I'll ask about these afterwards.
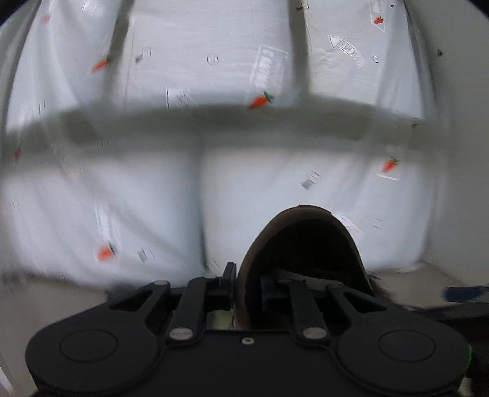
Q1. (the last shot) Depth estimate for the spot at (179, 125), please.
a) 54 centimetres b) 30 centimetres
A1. a

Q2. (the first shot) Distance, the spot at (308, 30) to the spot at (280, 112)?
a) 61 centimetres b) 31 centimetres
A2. b

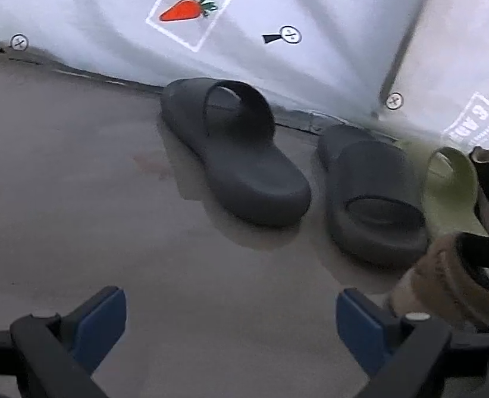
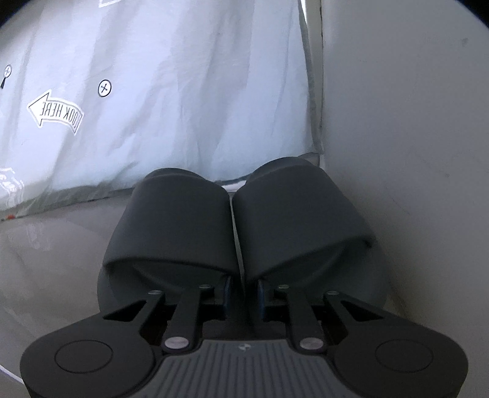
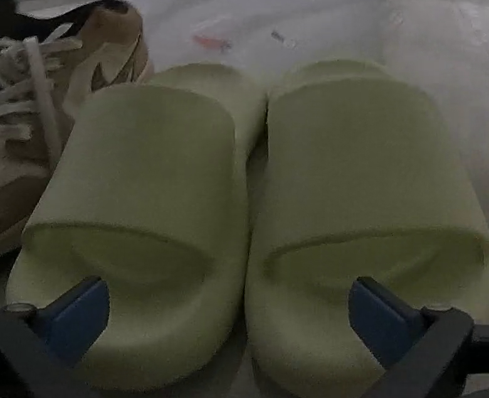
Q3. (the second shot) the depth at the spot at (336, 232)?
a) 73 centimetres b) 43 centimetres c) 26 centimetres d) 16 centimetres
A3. b

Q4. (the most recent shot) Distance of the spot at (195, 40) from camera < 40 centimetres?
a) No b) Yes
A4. a

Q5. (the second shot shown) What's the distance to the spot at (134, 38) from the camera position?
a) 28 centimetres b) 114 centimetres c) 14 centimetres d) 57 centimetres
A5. d

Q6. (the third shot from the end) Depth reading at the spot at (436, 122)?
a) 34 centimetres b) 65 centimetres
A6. b

